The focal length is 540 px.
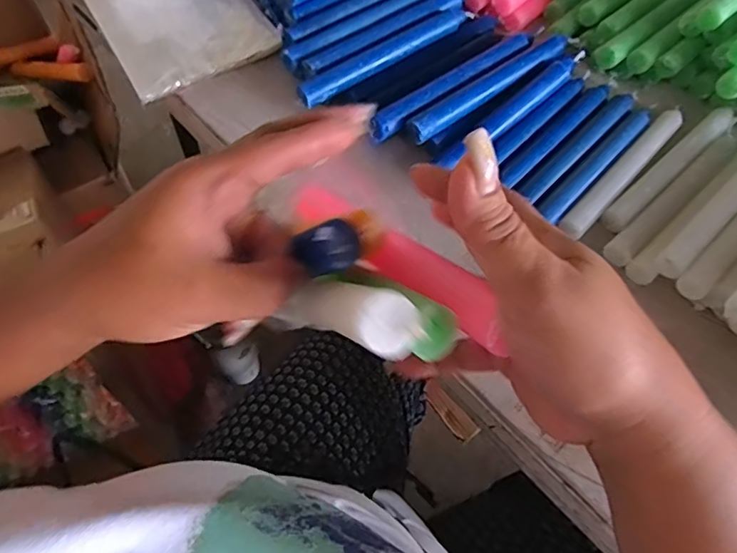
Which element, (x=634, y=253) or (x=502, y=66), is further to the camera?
(x=502, y=66)

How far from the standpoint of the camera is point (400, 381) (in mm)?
612

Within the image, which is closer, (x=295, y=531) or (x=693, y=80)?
(x=295, y=531)

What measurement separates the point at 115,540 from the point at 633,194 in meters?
0.458

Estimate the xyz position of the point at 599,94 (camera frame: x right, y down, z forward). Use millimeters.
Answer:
(228, -180, 534)

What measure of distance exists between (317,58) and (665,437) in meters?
0.438

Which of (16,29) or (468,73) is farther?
(16,29)

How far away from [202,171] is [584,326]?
0.150 meters

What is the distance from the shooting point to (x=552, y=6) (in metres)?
0.603

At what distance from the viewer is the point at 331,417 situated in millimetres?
534

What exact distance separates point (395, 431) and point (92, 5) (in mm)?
563

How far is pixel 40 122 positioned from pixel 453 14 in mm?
540

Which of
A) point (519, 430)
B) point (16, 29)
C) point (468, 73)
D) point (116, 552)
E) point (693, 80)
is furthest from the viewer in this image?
point (16, 29)

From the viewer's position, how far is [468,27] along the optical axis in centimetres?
57.3

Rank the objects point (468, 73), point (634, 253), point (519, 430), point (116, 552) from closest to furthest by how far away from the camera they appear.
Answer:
point (116, 552) → point (519, 430) → point (634, 253) → point (468, 73)

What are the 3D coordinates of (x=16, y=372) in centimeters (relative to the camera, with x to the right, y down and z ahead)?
(-16.4, 4.5, 25.2)

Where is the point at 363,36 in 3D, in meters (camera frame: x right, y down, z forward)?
(-0.004, -0.233, 0.525)

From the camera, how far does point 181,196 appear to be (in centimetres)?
20.7

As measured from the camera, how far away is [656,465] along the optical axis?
181 mm

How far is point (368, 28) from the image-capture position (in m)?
0.532

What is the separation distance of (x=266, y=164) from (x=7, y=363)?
148mm

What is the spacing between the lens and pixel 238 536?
0.765ft

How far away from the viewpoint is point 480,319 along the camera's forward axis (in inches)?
8.28
